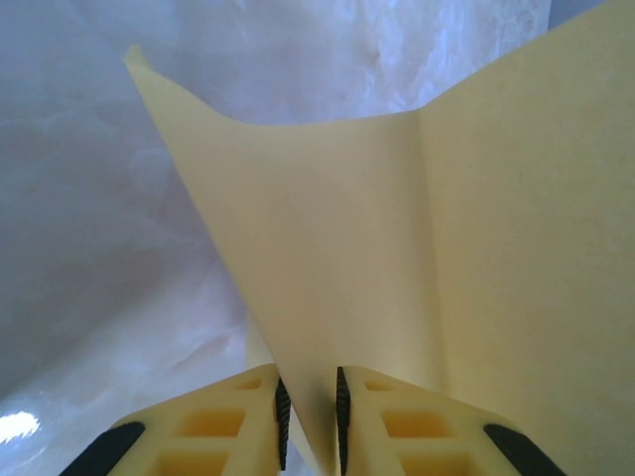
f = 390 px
the point at [17, 68] depth (from camera) = 8.3 centimetres
larger camera distance the point at [53, 102] or the point at [131, 335] = the point at [131, 335]
the point at [236, 230] camera depth = 13.4 centimetres
depth of the point at [149, 321] = 11.5 centimetres
the point at [88, 275] depth (from camera) = 10.0 centimetres
the point at [123, 193] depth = 10.4 centimetres
